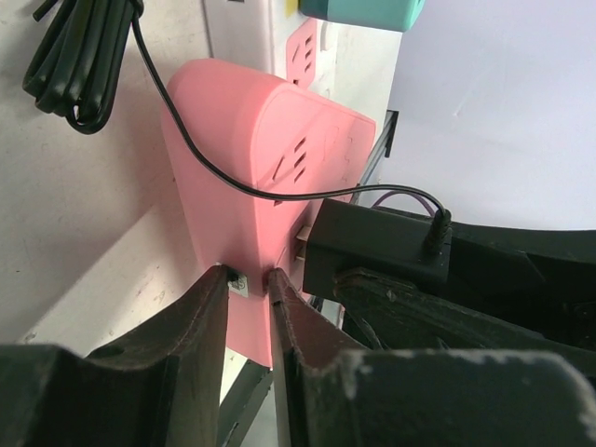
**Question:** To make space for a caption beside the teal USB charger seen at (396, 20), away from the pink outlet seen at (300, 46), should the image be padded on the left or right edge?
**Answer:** right

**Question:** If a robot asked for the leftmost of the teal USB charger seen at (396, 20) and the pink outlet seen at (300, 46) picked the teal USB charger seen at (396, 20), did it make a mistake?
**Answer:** yes

